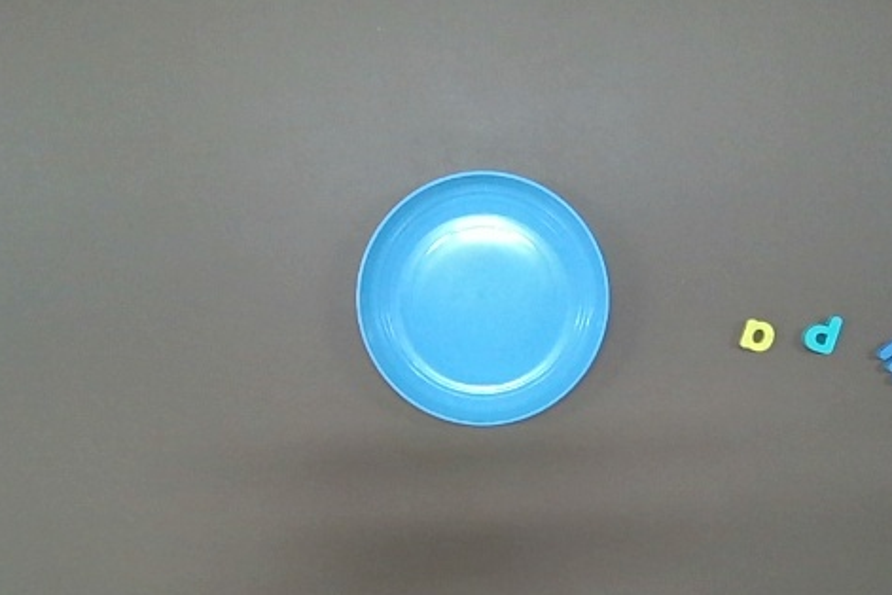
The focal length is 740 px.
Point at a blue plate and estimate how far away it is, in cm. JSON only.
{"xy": [483, 298], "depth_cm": 58.9}
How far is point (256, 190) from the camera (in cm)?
58.3
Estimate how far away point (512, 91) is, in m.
0.568
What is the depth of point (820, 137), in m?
0.571
